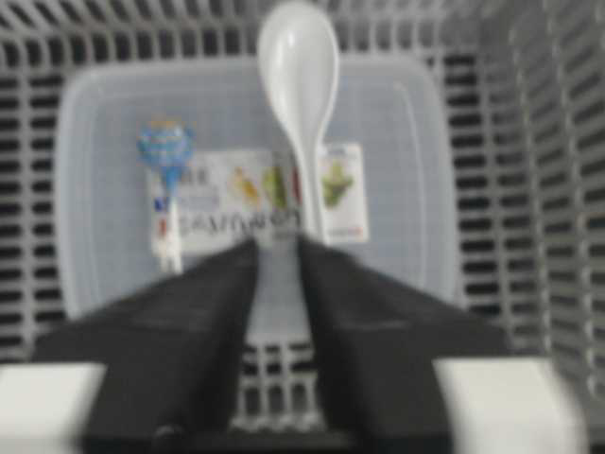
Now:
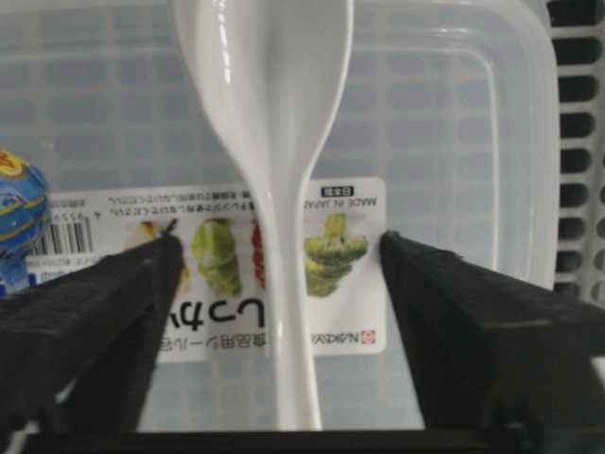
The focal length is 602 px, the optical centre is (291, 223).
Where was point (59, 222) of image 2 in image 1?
[193, 168]
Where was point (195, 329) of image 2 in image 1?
[263, 228]
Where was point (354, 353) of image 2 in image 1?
[351, 241]
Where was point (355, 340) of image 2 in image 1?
[351, 233]
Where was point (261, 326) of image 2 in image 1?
[298, 227]
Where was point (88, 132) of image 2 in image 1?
[211, 124]
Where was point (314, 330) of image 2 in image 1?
[328, 228]
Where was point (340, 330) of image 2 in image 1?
[343, 228]
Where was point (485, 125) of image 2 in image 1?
[407, 118]
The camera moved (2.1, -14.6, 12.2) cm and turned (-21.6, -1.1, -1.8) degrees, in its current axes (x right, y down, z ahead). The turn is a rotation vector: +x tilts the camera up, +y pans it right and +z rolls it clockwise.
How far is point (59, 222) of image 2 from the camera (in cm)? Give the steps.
Match in image 1: (193, 168)
Lens distortion: small
Without the rotation = (193, 168) rotated by (21.6, 1.1, 1.8) degrees = (200, -84)
Shift in y = -84 - 222 = -306 px
Pixels from centre = -84 - 223 = -307 px
Depth = (focal length × move down - pixels from centre × move ahead) / shift = (602 × (-14.6) - (-307) × 12.2) / (-306) = (-8789.2 - (-3745.4)) / (-306) = -5043.8 / (-306) = 16.5 cm
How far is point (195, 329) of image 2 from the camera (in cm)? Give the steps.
Match in image 1: (263, 228)
Lens distortion: small
Without the rotation = (263, 228) rotated by (21.6, 1.1, 1.8) degrees = (277, -10)
Shift in y = -10 - 329 = -339 px
Pixels from centre = -10 - 223 = -233 px
Depth = (focal length × move down - pixels from centre × move ahead) / shift = (602 × (-14.6) - (-233) × 12.2) / (-339) = (-8789.2 - (-2842.6)) / (-339) = -5946.6 / (-339) = 17.5 cm
